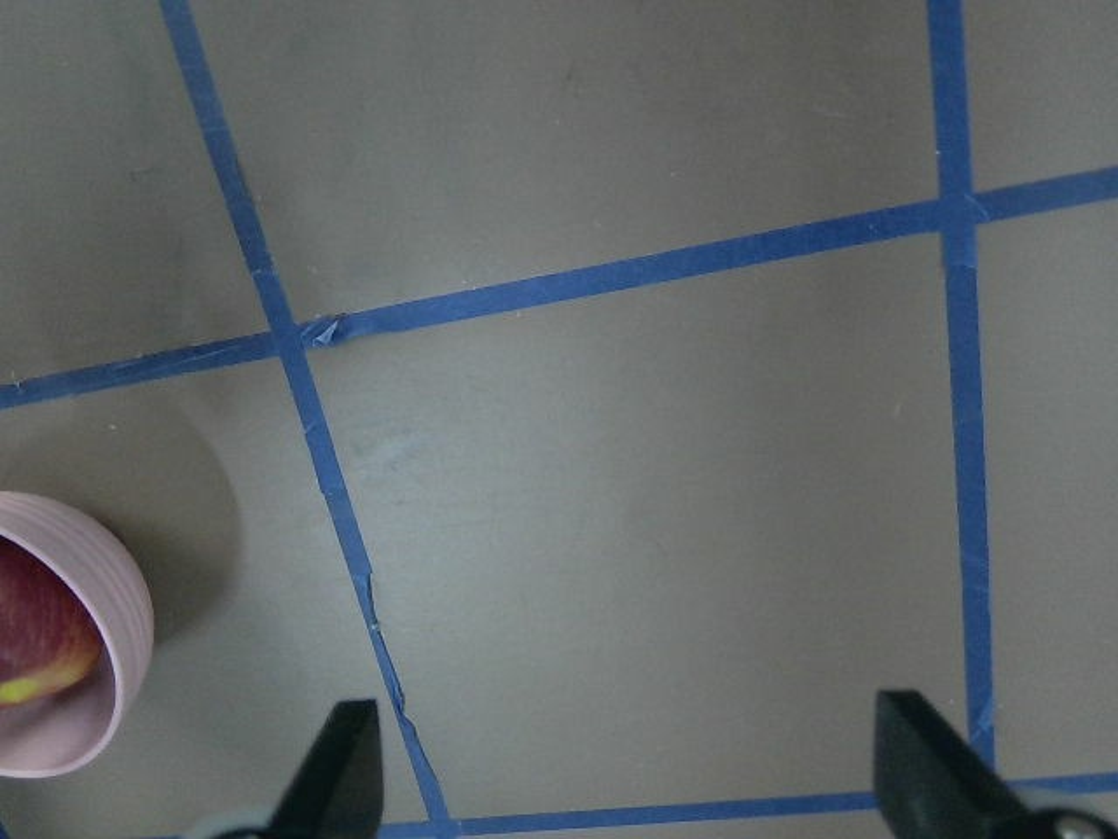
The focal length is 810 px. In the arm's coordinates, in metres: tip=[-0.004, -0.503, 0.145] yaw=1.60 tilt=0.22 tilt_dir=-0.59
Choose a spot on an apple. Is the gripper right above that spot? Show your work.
Apple: at (53, 645)
Where the gripper would land: (648, 467)
Gap right in the image ≈ -0.216 m
Gap up in the image ≈ -0.057 m
Image right, in the arm's axes = (cos(yaw), sin(yaw)) = (cos(1.60), sin(1.60)) = (-0.029, 1.000)
Image up, in the arm's axes = (-sin(yaw), cos(yaw)) = (-1.000, -0.029)
Move = gap right × image right + gap up × image up = -0.216 × (-0.029, 1.000) + (-0.057) × (-1.000, -0.029) = (0.063, -0.214) m
Goal = tip + move = (-0.004, -0.503) + (0.063, -0.214) = (0.059, -0.717) m
Length of the move = √(0.063² + (-0.214)²) = 0.223 m
Lined up (within 0.02 m)? 0.223 ≥ 0.02, so no
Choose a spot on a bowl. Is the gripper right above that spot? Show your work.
Bowl: at (53, 734)
Where the gripper would land: (648, 467)
Gap right in the image ≈ -0.241 m
Gap up in the image ≈ -0.109 m
Image right, in the arm's axes = (cos(yaw), sin(yaw)) = (cos(1.60), sin(1.60)) = (-0.029, 1.000)
Image up, in the arm's axes = (-sin(yaw), cos(yaw)) = (-1.000, -0.029)
Move = gap right × image right + gap up × image up = -0.241 × (-0.029, 1.000) + (-0.109) × (-1.000, -0.029) = (0.116, -0.238) m
Goal = tip + move = (-0.004, -0.503) + (0.116, -0.238) = (0.112, -0.741) m
Length of the move = √(0.116² + (-0.238)²) = 0.265 m
Lined up (within 0.02 m)? 0.265 ≥ 0.02, so no
